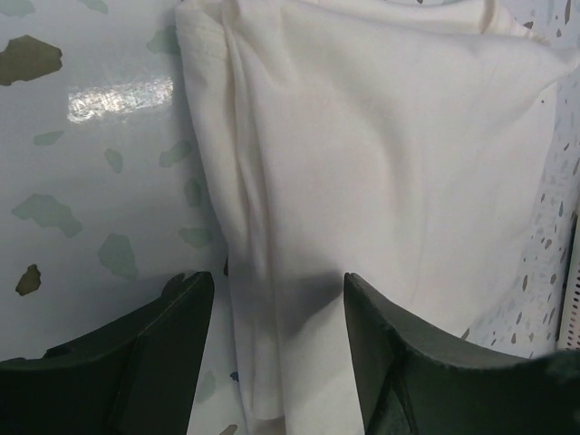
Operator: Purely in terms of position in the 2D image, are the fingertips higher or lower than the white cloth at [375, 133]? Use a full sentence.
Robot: In the 2D image, the fingertips appear lower than the white cloth at [375, 133].
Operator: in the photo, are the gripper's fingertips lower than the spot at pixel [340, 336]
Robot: No.
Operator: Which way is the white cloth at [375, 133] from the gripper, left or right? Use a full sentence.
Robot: For alignment with the white cloth at [375, 133], the direction of travel is right.
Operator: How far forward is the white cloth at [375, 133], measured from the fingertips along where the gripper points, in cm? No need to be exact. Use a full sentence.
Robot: For the fingertips to be even with the white cloth at [375, 133], the arm must advance 6 cm.
